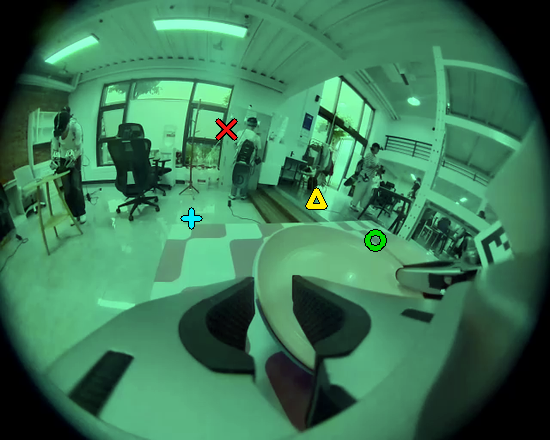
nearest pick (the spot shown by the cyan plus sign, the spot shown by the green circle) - the spot shown by the green circle
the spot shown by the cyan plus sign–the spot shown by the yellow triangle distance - 8.5 ft
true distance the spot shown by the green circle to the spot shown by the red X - 9.5 ft
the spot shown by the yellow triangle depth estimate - 9.8 ft
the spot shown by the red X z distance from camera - 7.4 ft
